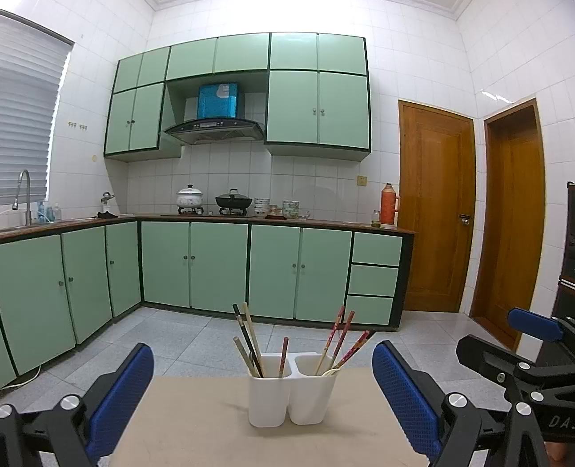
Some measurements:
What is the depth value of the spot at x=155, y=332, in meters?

1.64 m

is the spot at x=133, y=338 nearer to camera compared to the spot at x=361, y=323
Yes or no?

Yes

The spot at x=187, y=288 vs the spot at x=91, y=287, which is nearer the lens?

The spot at x=91, y=287

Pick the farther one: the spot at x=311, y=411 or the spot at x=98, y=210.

The spot at x=98, y=210

